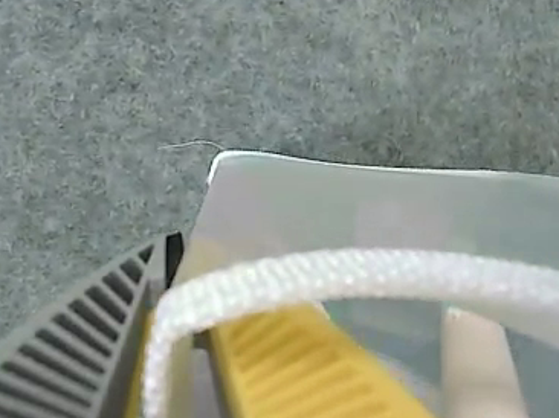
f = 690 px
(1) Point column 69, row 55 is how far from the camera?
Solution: 0.238 meters
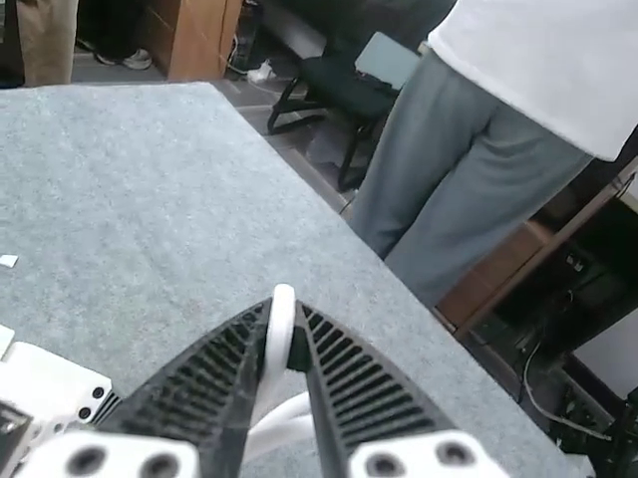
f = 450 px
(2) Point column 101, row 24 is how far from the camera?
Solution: 1.950 meters
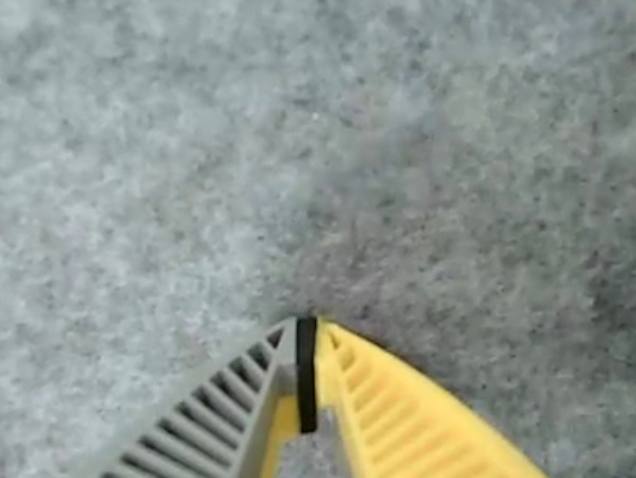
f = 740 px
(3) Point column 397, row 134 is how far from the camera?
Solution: 0.099 meters
